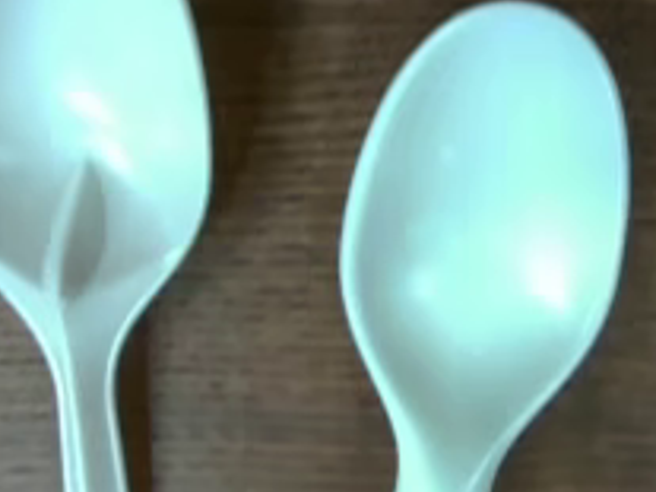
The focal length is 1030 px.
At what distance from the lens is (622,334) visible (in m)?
0.130

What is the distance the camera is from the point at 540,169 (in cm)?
11.2

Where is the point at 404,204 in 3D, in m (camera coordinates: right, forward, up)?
(0.009, 0.116, 0.005)

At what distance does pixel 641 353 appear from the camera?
131 mm

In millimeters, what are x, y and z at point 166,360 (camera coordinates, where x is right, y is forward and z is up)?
(-21, 141, -15)

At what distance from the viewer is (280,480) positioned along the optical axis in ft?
0.472

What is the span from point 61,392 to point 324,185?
1.76 inches

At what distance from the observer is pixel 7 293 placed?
133mm

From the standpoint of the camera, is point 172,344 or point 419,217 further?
point 172,344

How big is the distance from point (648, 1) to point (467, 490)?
2.58 inches

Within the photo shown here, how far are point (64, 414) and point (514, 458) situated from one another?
0.199 feet

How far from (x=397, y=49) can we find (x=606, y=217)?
0.032 meters

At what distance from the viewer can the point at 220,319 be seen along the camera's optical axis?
0.451ft

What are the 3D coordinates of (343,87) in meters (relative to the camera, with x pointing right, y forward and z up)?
(0.002, 0.126, 0.019)

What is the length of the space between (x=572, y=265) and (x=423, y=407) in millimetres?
26

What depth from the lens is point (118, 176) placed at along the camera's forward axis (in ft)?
0.400

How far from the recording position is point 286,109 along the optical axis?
0.128 meters

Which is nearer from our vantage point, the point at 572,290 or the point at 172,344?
the point at 572,290

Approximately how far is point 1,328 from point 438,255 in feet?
0.203

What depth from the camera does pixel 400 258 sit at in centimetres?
11.9
